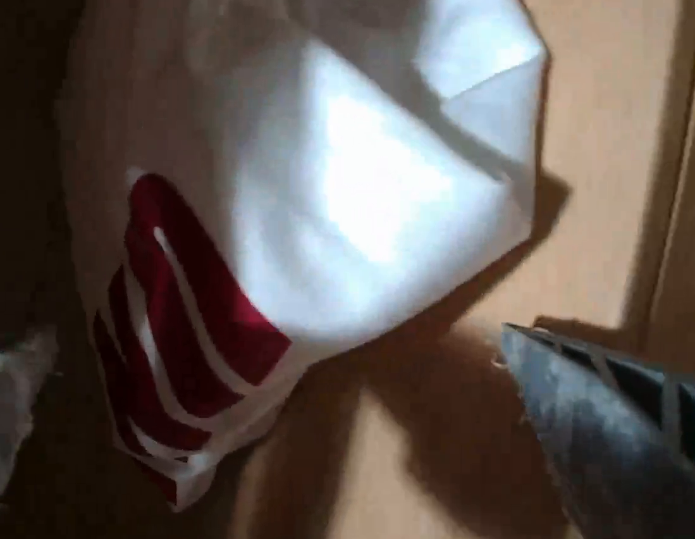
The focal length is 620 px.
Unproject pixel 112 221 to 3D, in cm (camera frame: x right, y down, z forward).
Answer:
(-6.7, -1.2, 17.1)

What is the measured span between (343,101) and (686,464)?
9.0 cm

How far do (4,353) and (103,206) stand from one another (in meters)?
0.091

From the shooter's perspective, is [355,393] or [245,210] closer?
[245,210]

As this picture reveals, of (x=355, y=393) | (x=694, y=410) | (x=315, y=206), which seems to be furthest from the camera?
(x=355, y=393)

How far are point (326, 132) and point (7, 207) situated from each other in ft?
0.950

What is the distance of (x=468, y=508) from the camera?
0.146 m

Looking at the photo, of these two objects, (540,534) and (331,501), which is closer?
(540,534)

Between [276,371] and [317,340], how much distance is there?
0.047 feet

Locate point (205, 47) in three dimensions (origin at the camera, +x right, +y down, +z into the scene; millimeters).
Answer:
(-35, -55, 146)

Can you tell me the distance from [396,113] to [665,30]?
0.196 ft

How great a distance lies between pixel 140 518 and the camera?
25.3 cm

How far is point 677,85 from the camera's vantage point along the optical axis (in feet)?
0.415

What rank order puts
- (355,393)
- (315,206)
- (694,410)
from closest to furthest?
(694,410)
(315,206)
(355,393)

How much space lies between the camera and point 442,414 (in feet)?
0.505

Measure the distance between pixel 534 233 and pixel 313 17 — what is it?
0.097m

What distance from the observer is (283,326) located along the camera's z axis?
0.436 ft

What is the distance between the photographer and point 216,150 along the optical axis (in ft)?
0.446

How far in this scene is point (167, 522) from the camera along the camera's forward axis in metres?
0.237

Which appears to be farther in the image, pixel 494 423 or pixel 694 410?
pixel 494 423

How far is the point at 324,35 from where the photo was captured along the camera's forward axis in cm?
17.5

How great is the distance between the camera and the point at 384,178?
0.124 meters

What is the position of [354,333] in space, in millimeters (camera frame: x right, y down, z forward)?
(2, 14, 133)
